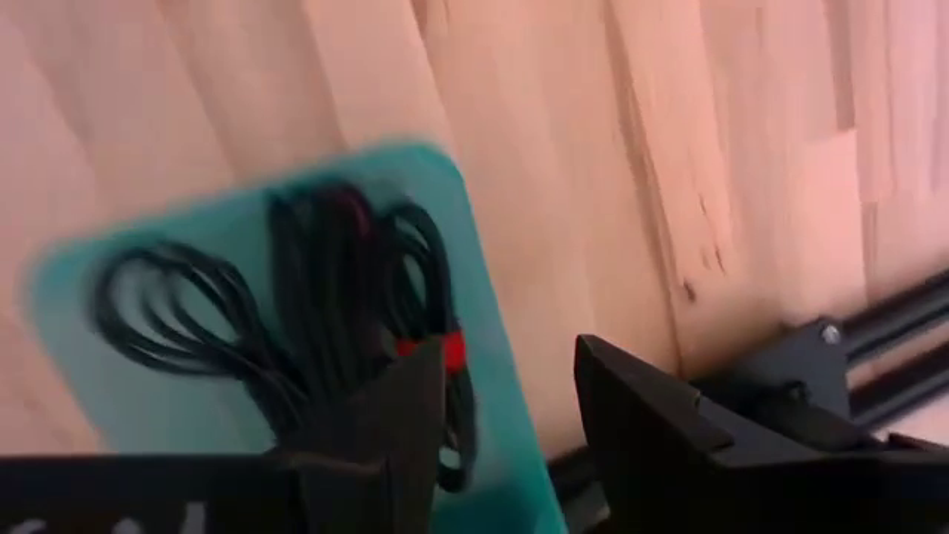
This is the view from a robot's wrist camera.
* **axial distance tip to the teal tray at pixel (x=67, y=313):** 66 millimetres
* **required lateral move for the teal tray at pixel (x=67, y=313):** left
